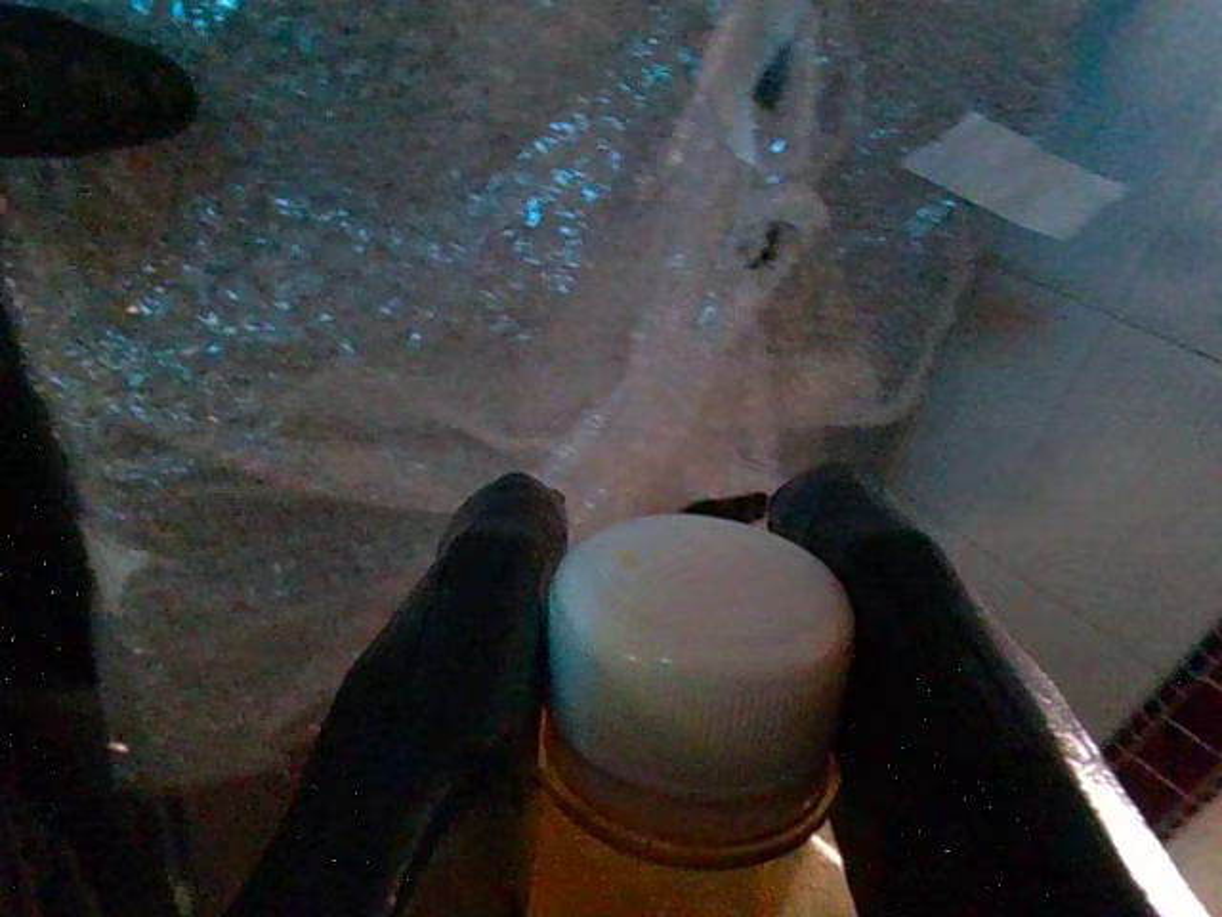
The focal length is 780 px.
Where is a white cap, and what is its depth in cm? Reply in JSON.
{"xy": [701, 635], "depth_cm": 6.4}
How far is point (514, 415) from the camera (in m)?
0.25
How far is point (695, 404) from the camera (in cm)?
27.0
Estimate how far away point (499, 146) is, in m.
0.20
